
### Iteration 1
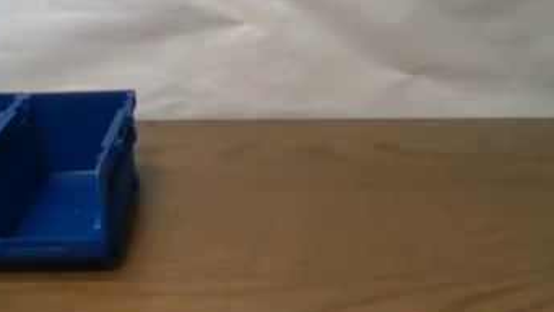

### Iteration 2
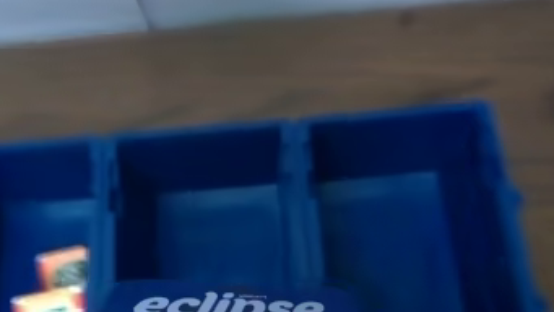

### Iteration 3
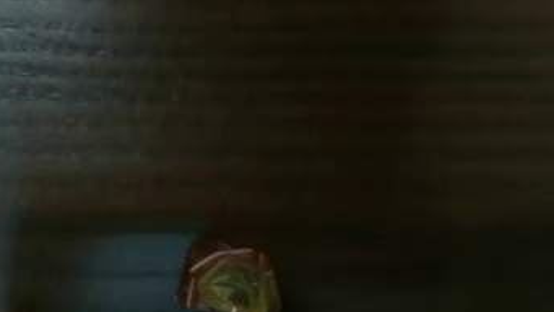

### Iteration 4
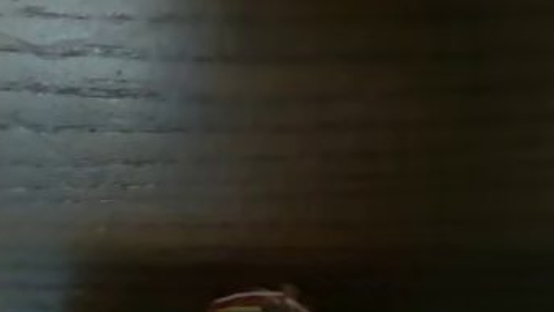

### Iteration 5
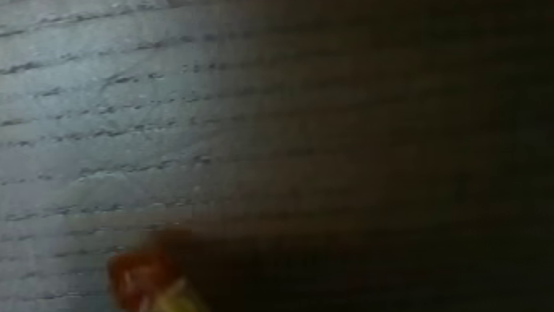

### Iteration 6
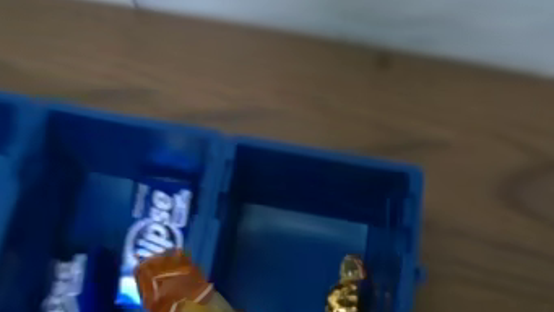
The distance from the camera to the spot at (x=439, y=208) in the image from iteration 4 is 86 millimeters.
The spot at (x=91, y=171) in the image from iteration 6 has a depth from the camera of 324 millimeters.
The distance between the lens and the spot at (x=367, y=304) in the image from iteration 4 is 89 millimeters.
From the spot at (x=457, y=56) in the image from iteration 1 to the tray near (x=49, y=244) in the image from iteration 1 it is 467 millimeters.
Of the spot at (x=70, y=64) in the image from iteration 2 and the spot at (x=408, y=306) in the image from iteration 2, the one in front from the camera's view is the spot at (x=408, y=306) in the image from iteration 2.
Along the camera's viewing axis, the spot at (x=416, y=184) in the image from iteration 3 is 93 millimeters out.
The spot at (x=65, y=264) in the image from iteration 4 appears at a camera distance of 84 millimeters.
